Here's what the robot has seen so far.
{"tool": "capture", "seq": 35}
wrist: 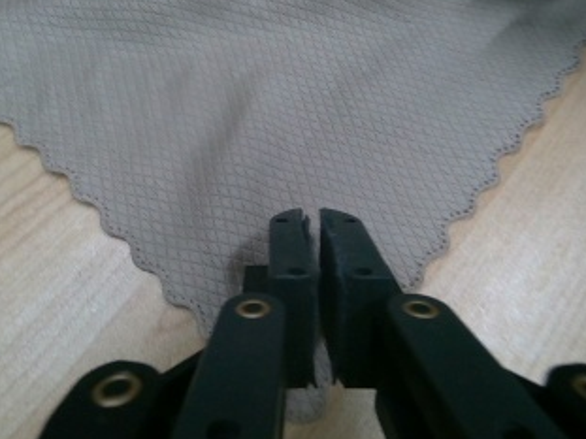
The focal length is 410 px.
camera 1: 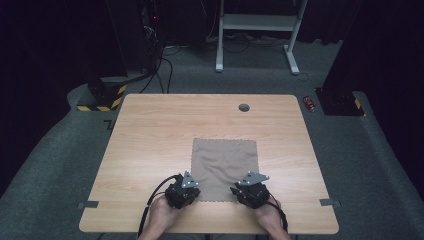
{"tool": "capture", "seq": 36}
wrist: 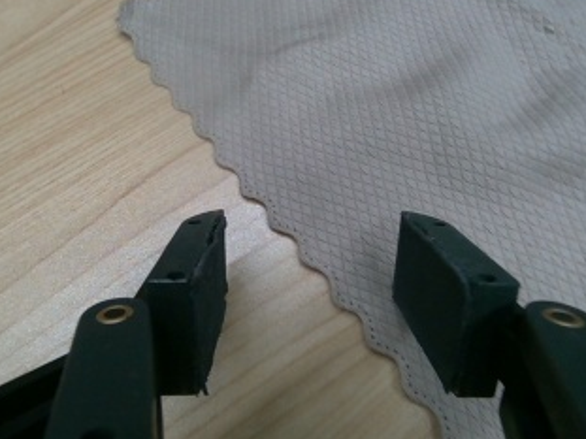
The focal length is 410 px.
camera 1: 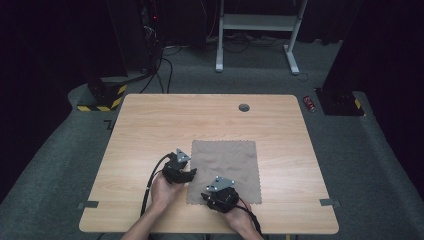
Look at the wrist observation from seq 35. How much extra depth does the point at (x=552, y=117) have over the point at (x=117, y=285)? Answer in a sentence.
With the point at (x=117, y=285) set to zero depth, the point at (x=552, y=117) sits at 0.03 m.

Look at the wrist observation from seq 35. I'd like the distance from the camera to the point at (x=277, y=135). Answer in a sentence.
The z-distance from the camera to the point at (x=277, y=135) is 0.13 m.

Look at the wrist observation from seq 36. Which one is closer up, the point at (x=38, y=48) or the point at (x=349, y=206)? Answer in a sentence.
Between the point at (x=38, y=48) and the point at (x=349, y=206), the lens is nearest to the point at (x=349, y=206).

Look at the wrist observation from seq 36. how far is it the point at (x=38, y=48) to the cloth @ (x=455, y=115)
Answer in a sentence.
The distance of the point at (x=38, y=48) from the cloth @ (x=455, y=115) is about 0.15 m.

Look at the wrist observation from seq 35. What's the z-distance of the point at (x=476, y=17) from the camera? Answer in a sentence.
Seen from the camera, the point at (x=476, y=17) lies at a depth of 0.15 m.

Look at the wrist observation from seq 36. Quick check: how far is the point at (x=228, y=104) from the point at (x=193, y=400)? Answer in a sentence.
The point at (x=228, y=104) and the point at (x=193, y=400) are 0.09 m apart.

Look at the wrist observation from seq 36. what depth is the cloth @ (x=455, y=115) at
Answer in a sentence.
In camera coordinates, the cloth @ (x=455, y=115) has a depth of 0.13 m.

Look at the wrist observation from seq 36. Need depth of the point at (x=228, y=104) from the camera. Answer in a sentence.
Relative to the camera, the point at (x=228, y=104) sits at a depth of 0.13 m.

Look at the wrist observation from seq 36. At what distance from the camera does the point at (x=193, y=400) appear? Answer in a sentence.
Seen from the camera, the point at (x=193, y=400) lies at a depth of 0.10 m.

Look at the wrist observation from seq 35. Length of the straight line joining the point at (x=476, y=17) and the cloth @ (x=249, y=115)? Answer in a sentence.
Going straight from the point at (x=476, y=17) to the cloth @ (x=249, y=115) covers 0.09 m.

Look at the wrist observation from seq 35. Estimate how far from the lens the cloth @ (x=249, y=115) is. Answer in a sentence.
The camera sees the cloth @ (x=249, y=115) at a depth of 0.13 m.

